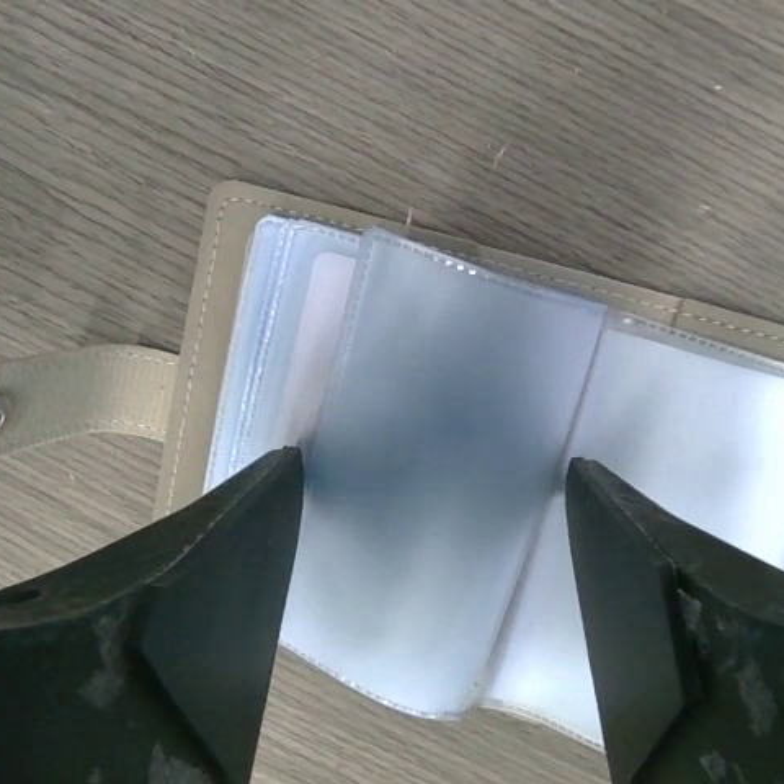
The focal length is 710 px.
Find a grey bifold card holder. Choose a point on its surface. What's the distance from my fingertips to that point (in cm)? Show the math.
Where the fingertips would meet: pixel (427, 474), depth ≈ 14.9 cm
Grey bifold card holder: pixel (454, 363), depth ≈ 13.6 cm
Forward = object depth − fingertip depth = 13.6 − 14.9 = -1.3 cm
Right of the fingertips ≈ 0.6 cm
Down from the fingertips ≈ -2.3 cm
Straight-line distance = √(forward² + right² + down²) = √((-1.3)² + 0.6² + (-2.3)²) = 2.7 cm
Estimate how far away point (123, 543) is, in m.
0.097
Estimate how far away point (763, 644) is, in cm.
6.0
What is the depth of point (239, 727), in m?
0.110
